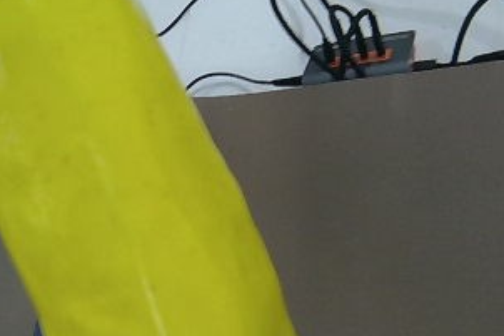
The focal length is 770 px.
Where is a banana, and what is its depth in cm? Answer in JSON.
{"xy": [112, 193], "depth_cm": 11.4}
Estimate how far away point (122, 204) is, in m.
0.11
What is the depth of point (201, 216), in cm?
11.9
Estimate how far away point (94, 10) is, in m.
0.12
